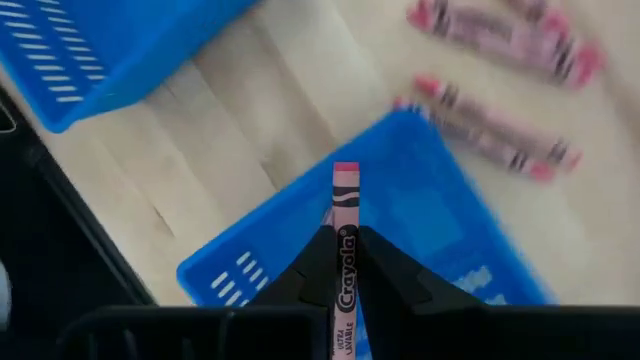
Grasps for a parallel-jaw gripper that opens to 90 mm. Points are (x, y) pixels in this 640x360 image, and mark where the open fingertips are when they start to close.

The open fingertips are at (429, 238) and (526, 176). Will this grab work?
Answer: Yes

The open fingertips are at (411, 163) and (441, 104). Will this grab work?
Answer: Yes

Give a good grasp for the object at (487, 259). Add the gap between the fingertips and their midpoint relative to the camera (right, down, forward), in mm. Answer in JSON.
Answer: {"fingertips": [[441, 212], [496, 178]], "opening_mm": 30, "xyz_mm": [74, 7, 159]}

